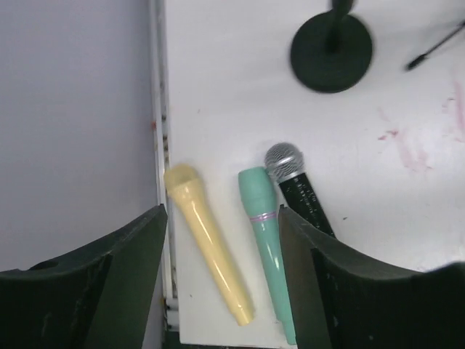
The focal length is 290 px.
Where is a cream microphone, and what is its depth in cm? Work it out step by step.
Location: (183, 182)
Edges: (174, 167), (253, 317)
Span in the image = √((253 - 174)² + (317 - 167)²) = 170 px
Real span ≈ 23.1 cm
Depth = focal length × real span / span in the image = 290 × 23.1 / 170 = 39.4 cm
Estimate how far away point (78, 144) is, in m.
0.318
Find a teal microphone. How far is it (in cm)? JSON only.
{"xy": [256, 185], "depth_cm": 36.6}
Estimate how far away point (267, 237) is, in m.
0.367
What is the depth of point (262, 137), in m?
0.410
